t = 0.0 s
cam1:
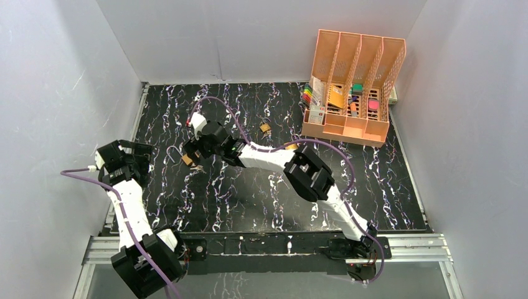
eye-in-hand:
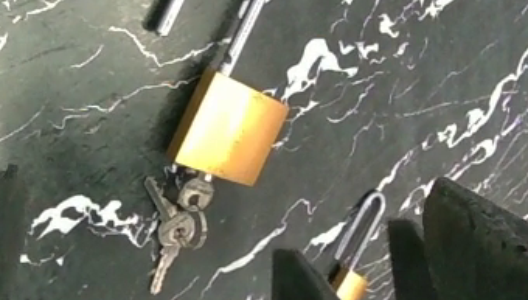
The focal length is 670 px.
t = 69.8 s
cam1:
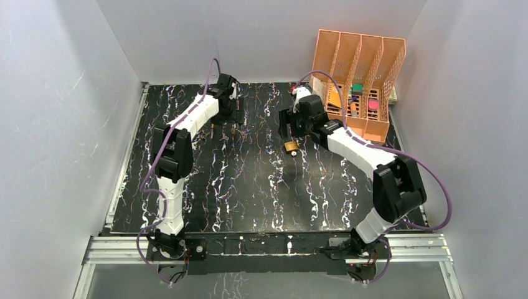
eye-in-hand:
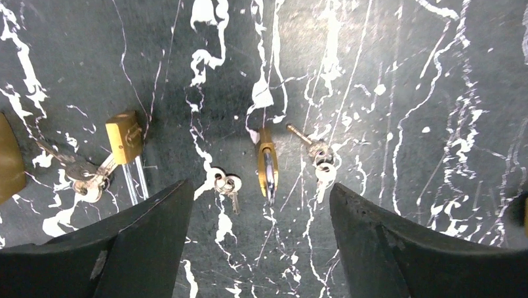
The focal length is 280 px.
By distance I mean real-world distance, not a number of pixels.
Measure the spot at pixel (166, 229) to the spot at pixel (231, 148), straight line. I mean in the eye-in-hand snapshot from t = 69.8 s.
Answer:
3.9 in
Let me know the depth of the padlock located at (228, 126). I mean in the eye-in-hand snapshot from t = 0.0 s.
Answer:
12.3 in
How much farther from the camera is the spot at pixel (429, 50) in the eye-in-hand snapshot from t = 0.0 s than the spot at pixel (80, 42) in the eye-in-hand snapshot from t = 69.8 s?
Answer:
10.3 in
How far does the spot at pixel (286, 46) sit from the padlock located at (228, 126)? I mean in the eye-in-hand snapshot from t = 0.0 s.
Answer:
2.3 in
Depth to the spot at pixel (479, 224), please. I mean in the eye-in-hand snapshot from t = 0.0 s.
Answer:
4.6 in
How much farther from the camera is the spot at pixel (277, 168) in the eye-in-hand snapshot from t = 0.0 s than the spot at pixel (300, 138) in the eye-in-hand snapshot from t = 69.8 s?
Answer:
6.9 in
